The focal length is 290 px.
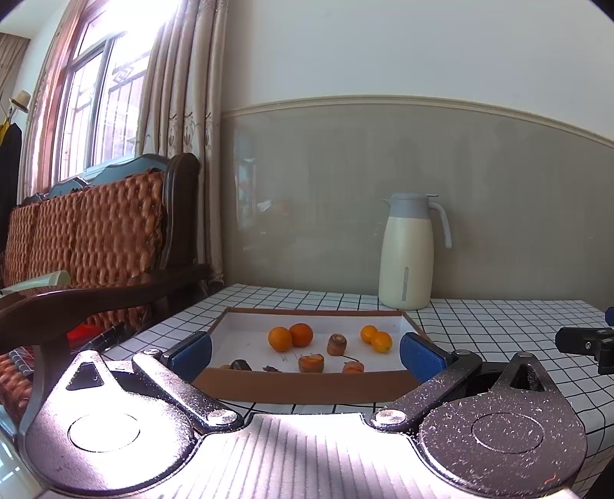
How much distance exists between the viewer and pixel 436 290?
75.9 centimetres

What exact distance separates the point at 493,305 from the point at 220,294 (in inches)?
29.26

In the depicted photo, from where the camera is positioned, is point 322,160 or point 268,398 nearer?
point 268,398

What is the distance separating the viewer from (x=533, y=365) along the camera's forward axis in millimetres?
71

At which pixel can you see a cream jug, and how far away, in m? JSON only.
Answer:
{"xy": [407, 253], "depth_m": 0.630}

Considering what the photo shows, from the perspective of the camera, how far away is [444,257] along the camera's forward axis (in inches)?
29.18

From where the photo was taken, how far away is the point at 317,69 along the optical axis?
0.75 metres

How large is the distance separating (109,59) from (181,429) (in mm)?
1982

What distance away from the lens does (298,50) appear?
0.75 meters

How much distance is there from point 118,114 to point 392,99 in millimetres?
1317

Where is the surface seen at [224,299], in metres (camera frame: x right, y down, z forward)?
(-0.210, 0.090, 0.714)

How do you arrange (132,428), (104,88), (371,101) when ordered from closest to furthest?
(132,428), (371,101), (104,88)

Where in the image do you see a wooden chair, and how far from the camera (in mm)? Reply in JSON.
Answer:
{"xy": [108, 238], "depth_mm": 761}

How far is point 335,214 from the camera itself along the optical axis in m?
0.80

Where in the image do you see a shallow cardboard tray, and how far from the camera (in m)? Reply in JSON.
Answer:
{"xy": [307, 388], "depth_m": 0.314}

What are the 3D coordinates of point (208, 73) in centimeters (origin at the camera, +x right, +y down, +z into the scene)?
(-32.9, -64.1, 76.6)

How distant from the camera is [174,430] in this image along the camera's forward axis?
52mm

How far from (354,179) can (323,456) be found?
2.584 feet

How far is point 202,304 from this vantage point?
2.177 feet
